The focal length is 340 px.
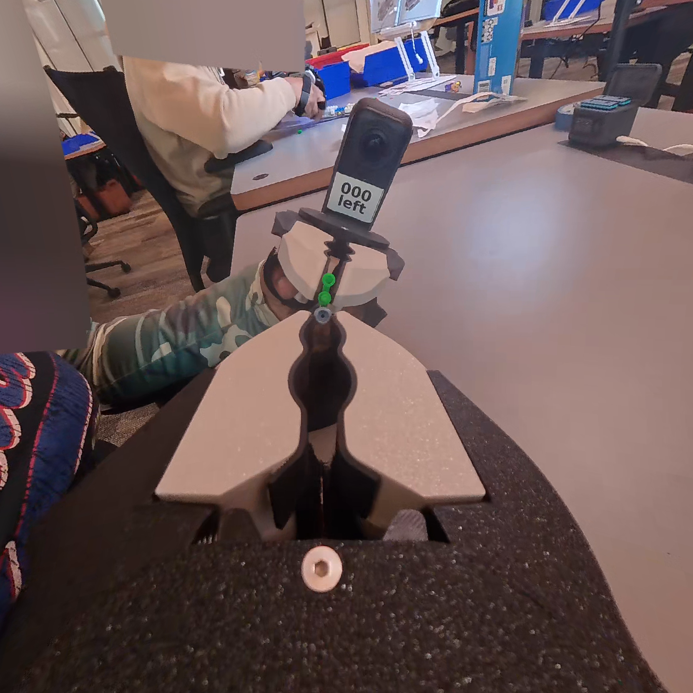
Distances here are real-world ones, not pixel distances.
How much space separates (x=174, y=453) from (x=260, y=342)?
0.044 m

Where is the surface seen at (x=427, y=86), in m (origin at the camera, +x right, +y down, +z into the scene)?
(0.248, -0.815, 1.039)

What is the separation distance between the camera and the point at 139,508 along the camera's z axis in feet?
0.195

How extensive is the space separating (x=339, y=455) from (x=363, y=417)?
1.1 cm

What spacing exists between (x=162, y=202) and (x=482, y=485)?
3.587ft

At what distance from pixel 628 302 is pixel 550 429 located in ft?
0.503

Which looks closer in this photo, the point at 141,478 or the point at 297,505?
the point at 141,478

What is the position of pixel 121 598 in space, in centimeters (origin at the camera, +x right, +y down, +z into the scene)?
(-3.1, 3.4, 4.5)

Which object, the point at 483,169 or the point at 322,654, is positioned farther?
the point at 483,169

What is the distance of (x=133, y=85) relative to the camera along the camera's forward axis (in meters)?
0.734

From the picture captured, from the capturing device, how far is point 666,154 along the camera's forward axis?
471mm

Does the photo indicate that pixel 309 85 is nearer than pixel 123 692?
No

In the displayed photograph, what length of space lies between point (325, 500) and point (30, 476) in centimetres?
17.2

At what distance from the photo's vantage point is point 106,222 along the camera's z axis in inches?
142.86

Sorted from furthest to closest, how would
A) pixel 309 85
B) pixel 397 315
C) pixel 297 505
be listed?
pixel 309 85 > pixel 397 315 > pixel 297 505

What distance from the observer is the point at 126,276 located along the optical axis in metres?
2.360

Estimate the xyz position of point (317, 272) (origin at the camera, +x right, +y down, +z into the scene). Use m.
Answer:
(-0.014, -0.035, 0.157)

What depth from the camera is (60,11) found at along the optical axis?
4110 millimetres

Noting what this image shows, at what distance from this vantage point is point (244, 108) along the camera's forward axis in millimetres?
777

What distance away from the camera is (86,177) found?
3432mm

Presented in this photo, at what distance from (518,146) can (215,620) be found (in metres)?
0.757

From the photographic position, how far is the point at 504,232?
0.412 metres

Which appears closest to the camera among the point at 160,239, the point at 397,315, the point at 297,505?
the point at 297,505
